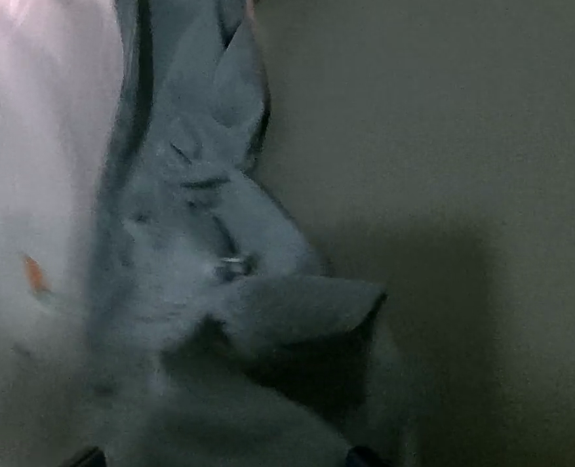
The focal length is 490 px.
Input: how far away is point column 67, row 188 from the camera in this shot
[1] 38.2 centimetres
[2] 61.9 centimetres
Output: [2] 61.9 centimetres
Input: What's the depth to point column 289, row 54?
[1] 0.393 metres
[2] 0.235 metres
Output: [1] 0.393 metres
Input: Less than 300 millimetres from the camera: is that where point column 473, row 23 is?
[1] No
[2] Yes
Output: [2] Yes
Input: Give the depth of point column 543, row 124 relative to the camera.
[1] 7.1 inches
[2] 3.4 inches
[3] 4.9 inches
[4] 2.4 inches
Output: [1] 7.1 inches
